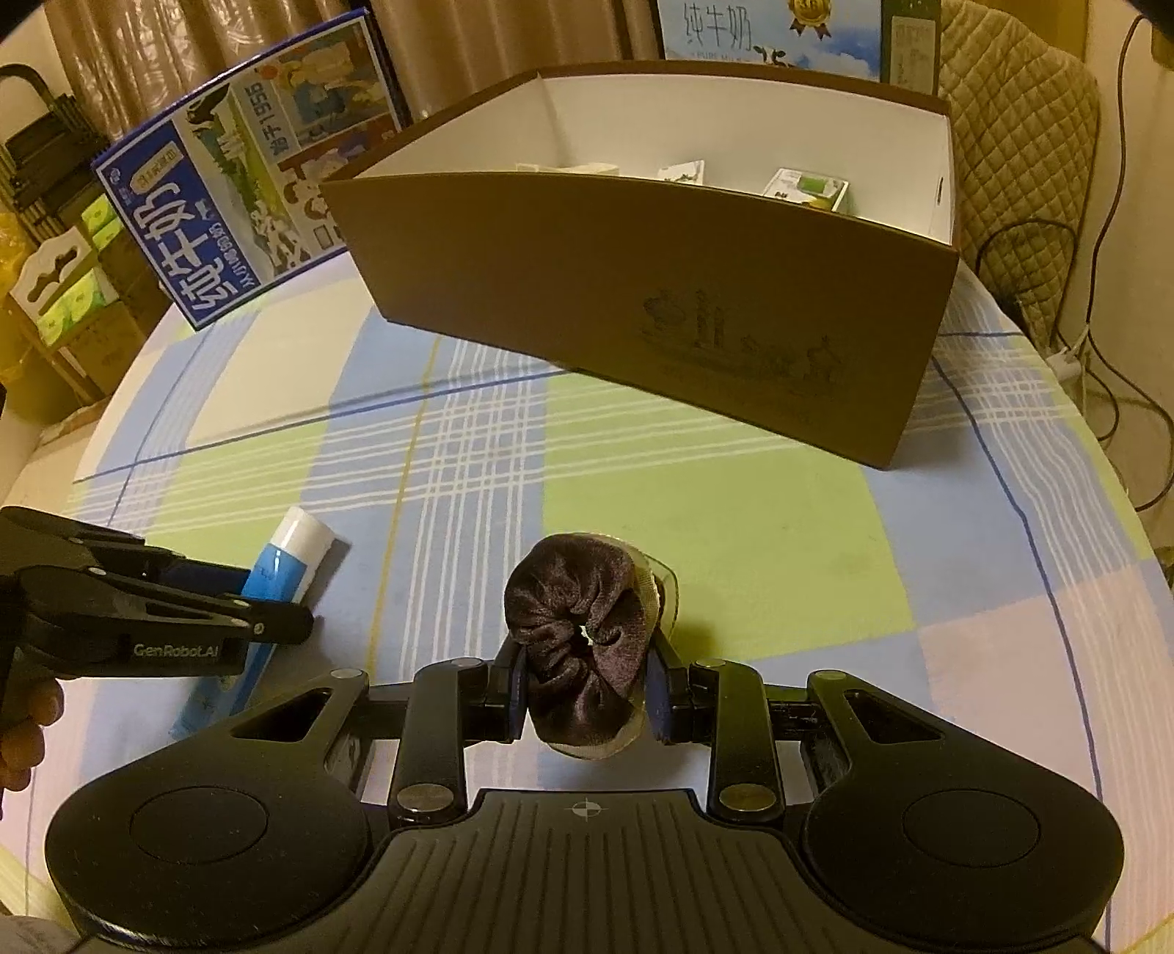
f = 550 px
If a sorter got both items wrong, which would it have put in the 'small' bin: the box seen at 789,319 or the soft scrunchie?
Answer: The box.
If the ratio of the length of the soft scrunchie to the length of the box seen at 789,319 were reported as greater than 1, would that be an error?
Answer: Yes.
